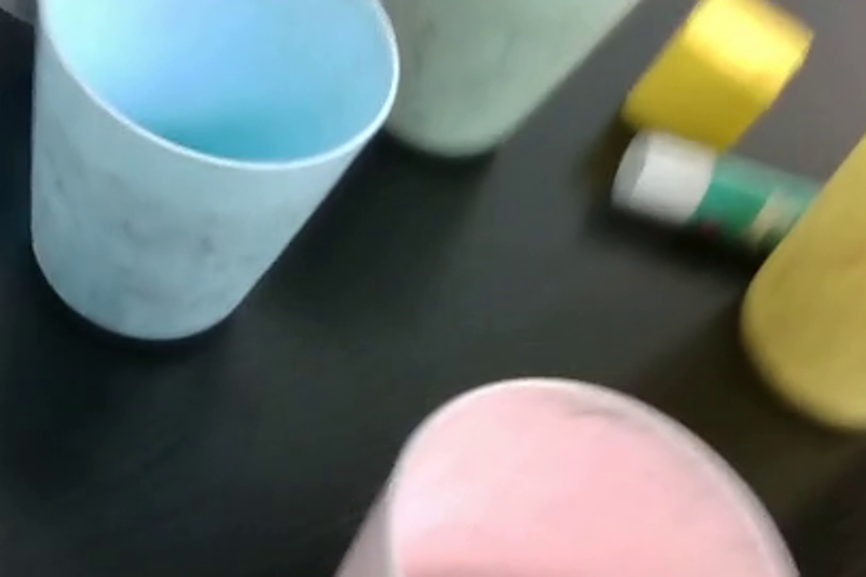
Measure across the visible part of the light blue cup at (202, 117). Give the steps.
True size ≈ 7.4 cm
Edge pixels: (33, 110), (380, 125)
Size in pixels = √((380 − 33)² + (125 − 110)²) = 347 px
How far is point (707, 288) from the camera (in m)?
0.419
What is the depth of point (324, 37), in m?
0.299
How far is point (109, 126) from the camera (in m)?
0.254
